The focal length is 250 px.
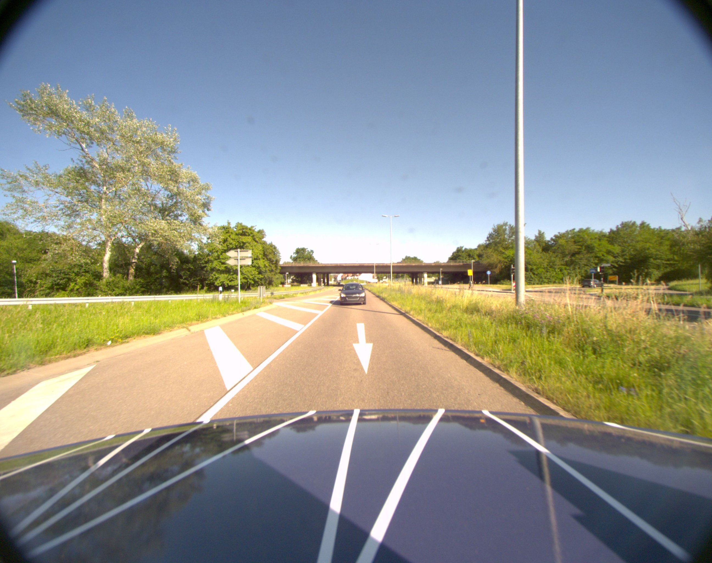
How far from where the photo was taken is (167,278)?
124 ft

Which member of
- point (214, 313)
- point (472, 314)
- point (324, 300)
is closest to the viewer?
point (472, 314)

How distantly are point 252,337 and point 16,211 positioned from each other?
2310 cm

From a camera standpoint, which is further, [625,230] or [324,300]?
[625,230]

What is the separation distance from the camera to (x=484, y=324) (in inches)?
266

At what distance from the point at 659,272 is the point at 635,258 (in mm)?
9436

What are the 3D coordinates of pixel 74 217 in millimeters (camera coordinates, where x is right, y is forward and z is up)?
(-24812, 21899, 5881)

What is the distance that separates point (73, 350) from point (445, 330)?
872cm

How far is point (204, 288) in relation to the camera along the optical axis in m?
47.2

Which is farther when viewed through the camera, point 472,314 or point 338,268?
point 338,268

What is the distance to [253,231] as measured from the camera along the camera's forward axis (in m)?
37.7

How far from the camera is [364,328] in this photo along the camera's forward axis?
8.78 metres

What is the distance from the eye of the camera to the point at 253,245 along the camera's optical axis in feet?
121

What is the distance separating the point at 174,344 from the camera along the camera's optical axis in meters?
7.26

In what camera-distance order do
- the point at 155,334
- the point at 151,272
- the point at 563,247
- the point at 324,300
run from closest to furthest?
the point at 155,334 → the point at 324,300 → the point at 151,272 → the point at 563,247

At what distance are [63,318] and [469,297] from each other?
15597 mm

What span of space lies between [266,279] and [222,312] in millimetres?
30073

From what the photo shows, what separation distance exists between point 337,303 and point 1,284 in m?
36.9

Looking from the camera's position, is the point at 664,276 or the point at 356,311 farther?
the point at 664,276

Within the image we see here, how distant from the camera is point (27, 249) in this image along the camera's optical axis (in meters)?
42.9

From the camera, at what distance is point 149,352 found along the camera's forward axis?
6.55 meters

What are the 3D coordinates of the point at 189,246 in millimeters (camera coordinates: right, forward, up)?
(-16203, 24164, 3625)

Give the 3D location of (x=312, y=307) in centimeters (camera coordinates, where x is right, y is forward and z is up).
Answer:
(-303, 1674, -154)
